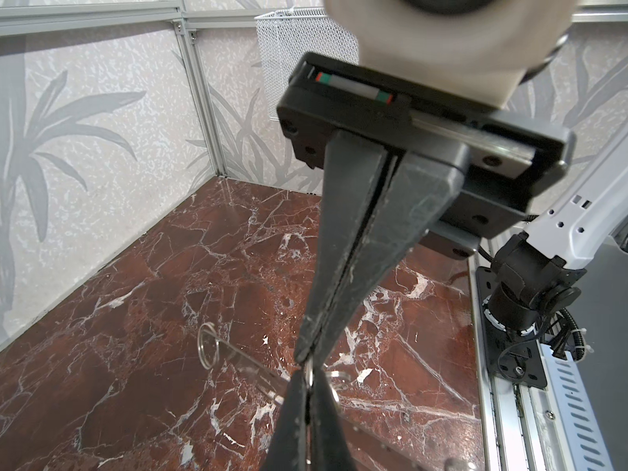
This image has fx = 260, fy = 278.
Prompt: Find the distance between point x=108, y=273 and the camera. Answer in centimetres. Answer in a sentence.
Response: The estimated depth of point x=108, y=273 from the camera is 53.3 cm.

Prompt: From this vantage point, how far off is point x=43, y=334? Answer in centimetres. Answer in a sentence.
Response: Point x=43, y=334 is at a depth of 43.9 cm.

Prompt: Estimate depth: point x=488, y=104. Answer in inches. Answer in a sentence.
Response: Point x=488, y=104 appears at a camera distance of 3.6 in.

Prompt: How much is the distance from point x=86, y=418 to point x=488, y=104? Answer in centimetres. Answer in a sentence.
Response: As the crow flies, point x=86, y=418 to point x=488, y=104 is 52.0 cm.

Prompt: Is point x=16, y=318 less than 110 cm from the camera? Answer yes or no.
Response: Yes.

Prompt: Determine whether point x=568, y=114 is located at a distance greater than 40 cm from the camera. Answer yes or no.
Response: Yes.

